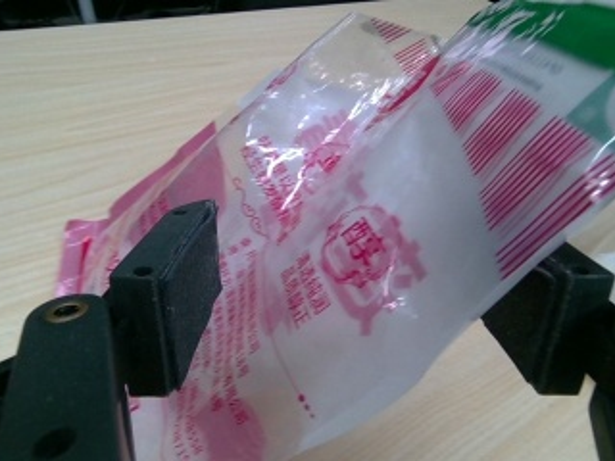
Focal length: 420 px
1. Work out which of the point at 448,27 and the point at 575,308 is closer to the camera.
the point at 575,308
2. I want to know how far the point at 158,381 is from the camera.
around 73 millimeters
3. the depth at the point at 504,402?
around 184 millimeters
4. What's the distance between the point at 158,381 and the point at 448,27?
around 566 millimeters
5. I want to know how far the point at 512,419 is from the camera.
around 179 millimeters
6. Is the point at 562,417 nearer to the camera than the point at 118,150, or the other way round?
the point at 562,417
